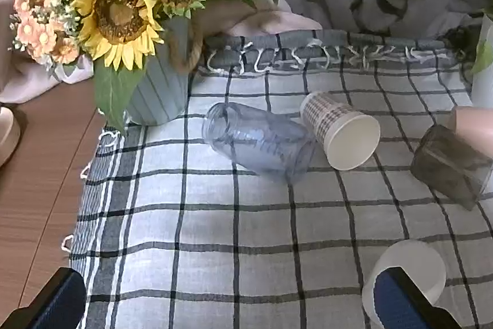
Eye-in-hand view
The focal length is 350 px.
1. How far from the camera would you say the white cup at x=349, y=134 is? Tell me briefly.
In this image, the depth of the white cup at x=349, y=134 is roughly 37.7 centimeters.
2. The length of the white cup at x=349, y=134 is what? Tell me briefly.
The overall length of the white cup at x=349, y=134 works out to 10.2 centimeters.
